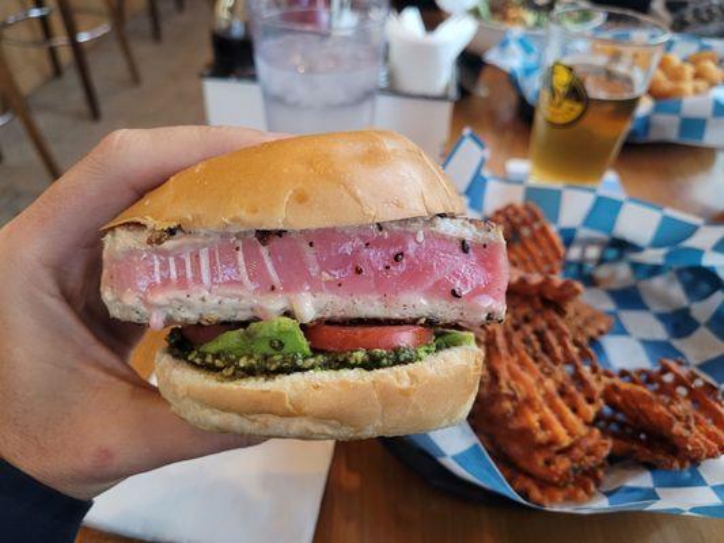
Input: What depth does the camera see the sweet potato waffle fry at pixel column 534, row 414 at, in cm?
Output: about 37.9 centimeters
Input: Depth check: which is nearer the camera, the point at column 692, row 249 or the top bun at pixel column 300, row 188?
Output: the top bun at pixel column 300, row 188
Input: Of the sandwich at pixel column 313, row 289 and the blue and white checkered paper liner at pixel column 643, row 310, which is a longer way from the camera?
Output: the blue and white checkered paper liner
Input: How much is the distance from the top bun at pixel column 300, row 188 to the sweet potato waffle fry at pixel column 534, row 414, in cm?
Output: about 13.6 centimeters
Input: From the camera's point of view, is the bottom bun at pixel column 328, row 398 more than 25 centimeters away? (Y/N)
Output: Y
